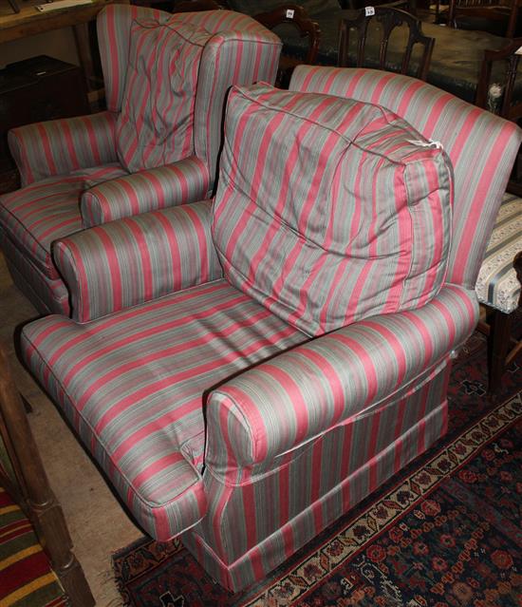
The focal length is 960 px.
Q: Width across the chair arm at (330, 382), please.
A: 20 cm
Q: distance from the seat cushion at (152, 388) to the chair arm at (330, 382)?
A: 50 cm
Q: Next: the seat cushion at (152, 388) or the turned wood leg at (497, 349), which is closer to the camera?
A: the seat cushion
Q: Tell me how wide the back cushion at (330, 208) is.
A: 59 cm
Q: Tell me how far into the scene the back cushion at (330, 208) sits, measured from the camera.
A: 245 cm
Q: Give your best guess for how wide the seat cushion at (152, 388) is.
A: 58 cm
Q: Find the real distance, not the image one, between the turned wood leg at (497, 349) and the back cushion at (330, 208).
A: 85 cm
